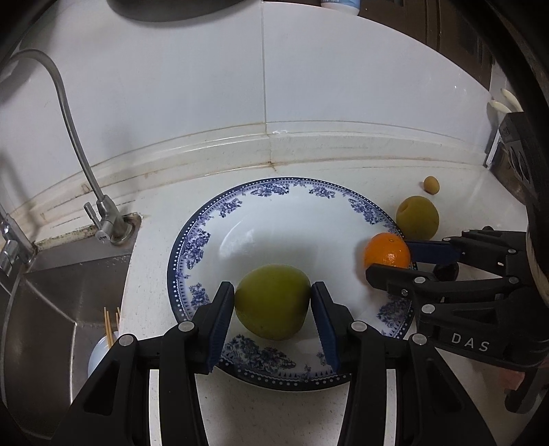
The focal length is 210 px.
the green fruit at x=273, y=302 camera depth: 10.0 cm
distance from camera to the blue-and-white plate at x=275, y=185: 24.0 cm
point x=98, y=306 distance from lens: 15.5 cm
depth of the faucet at x=103, y=223: 18.4 cm
distance from camera to point x=377, y=100: 25.9 cm
